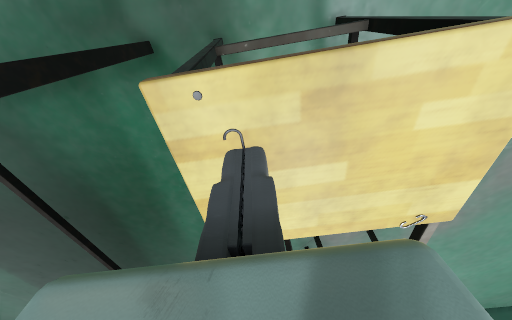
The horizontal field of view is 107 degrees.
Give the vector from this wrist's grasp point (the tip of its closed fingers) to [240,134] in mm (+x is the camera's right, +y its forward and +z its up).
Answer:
(-2, -31, -1)

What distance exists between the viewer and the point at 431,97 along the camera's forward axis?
163 millimetres

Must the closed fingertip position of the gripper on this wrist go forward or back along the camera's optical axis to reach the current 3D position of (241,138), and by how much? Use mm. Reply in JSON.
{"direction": "back", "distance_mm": 30}

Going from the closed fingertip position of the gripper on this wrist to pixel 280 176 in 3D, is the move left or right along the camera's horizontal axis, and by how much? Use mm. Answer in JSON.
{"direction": "right", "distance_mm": 33}

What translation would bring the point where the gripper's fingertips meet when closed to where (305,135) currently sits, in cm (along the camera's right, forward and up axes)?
(5.3, 4.7, 0.8)

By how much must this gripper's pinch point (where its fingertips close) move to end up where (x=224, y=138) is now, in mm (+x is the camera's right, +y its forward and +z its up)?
(-11, -31, -3)

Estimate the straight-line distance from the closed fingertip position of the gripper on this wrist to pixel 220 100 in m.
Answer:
0.05

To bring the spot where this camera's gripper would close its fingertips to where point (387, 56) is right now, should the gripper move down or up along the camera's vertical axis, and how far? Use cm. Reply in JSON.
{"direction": "up", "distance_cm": 6.3}

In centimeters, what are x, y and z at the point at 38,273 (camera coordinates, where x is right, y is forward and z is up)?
(-136.3, 119.5, -71.1)

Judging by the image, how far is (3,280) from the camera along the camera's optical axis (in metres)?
1.23

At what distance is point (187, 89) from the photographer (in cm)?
15.3

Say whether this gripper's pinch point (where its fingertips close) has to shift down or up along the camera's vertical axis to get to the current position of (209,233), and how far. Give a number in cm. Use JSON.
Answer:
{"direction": "down", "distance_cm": 4.0}

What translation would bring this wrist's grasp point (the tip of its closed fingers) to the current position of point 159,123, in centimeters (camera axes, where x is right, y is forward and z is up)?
(-7.9, 3.5, 1.7)

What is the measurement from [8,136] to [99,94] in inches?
15.60

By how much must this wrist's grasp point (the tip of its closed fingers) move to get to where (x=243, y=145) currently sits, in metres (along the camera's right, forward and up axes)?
(-0.001, -0.027, -0.007)

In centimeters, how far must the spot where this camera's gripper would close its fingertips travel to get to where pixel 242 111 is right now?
4.2

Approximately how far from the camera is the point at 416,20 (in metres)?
0.25

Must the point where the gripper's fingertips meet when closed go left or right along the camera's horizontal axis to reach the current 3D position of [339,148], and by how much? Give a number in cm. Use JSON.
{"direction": "right", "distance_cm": 9.0}
